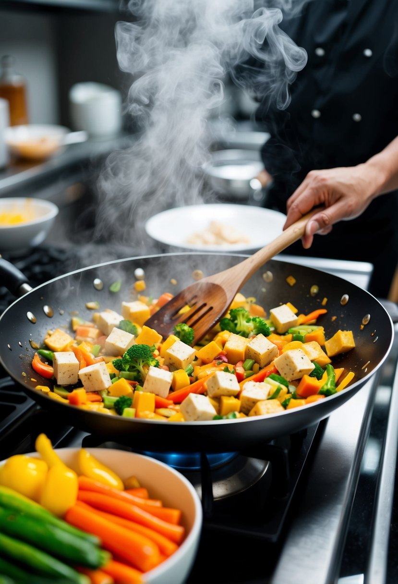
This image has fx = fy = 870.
1. Tell me the distance from the viewpoint to the yellow bell pepper at pixel column 56, row 480. [centimeters] Digits only.
65.4
2. Which is further into the scene, the sliced carrot at pixel column 132, row 514 or the spot at pixel column 42, row 314?
spot at pixel column 42, row 314
3. Need depth of the spot at pixel column 322, row 463 from the camera. [centimeters] Digits only.
78.1
4. Find the distance between the spot at pixel column 357, row 319 and the camera. [centimeters] Digits only.
90.7
5. How far back from the lens is the spot at pixel column 0, row 498 (centimeters)? Digits only.
64.1
6. I want to know how far the yellow bell pepper at pixel column 56, row 480 is from the spot at pixel column 0, row 498. [centimeters] Digits only.
4.3
7. Estimate the distance that separates the sliced carrot at pixel column 132, row 514 and the spot at pixel column 322, row 463. [centimeters] Digits only.
20.5
8. Measure the straight-line distance from the spot at pixel column 357, row 319 to the spot at pixel column 42, row 314. [centimeters] Digits only.
33.1
